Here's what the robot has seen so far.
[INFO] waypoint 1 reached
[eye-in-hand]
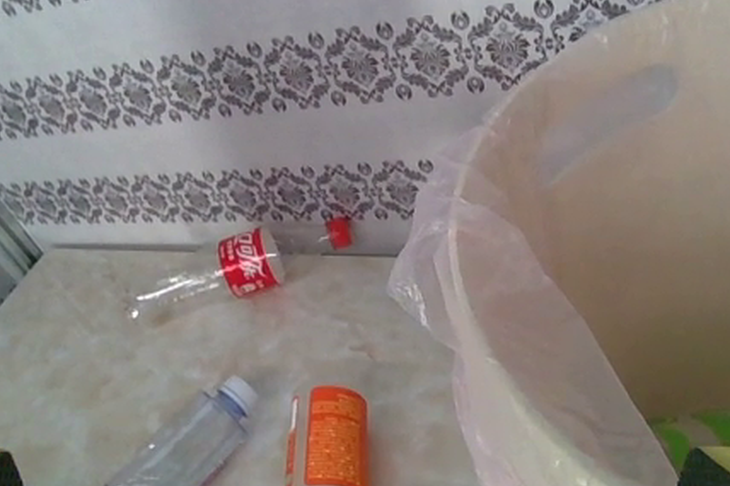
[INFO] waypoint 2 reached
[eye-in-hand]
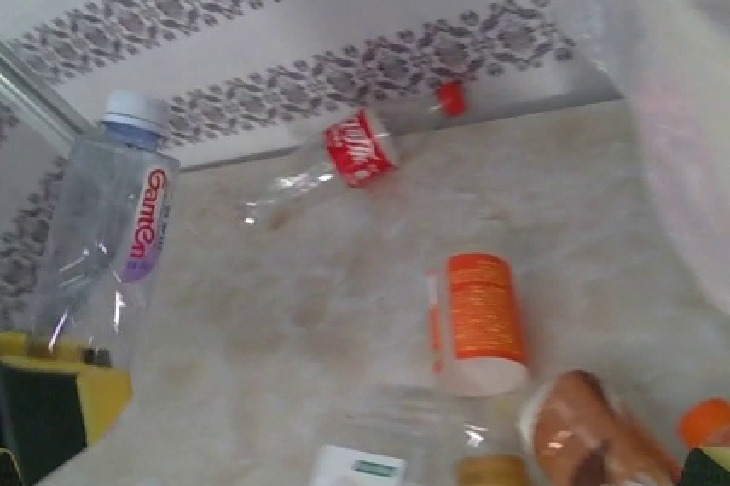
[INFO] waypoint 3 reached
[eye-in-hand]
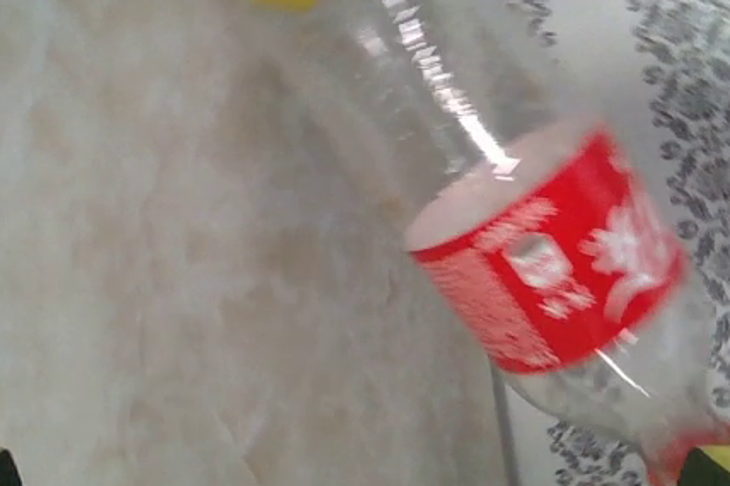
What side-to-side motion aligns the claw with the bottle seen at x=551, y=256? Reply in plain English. 5.0 cm to the right to line up with the bottle seen at x=551, y=256.
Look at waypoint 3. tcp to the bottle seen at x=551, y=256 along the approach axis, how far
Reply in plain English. I'd say 7.8 cm.
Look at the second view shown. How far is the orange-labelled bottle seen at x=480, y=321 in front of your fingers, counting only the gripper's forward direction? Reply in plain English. 27.9 cm forward.
